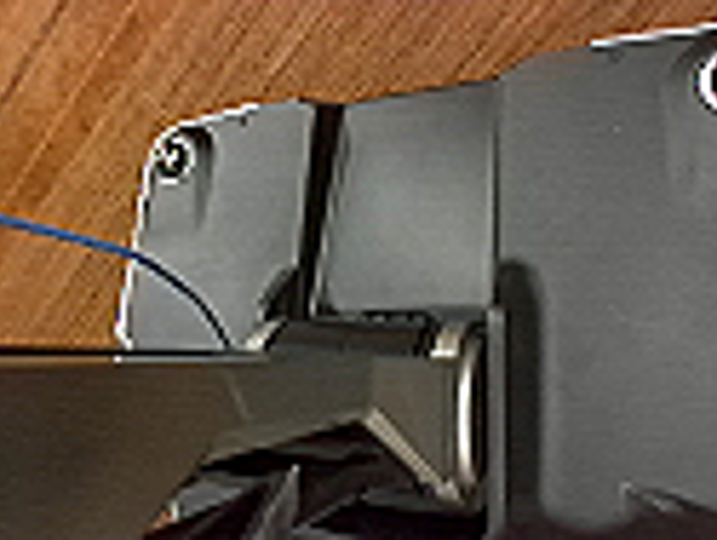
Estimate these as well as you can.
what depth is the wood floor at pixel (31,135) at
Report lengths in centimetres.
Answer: Maybe 108.3 cm.
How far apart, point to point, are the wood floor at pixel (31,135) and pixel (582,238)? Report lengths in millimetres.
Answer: 1112 mm or so.
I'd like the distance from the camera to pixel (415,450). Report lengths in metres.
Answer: 0.276 m or so.
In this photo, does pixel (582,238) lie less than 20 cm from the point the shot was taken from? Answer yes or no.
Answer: No.
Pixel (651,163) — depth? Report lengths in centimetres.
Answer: Approximately 38.1 cm.
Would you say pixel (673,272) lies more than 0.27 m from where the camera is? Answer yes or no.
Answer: Yes.
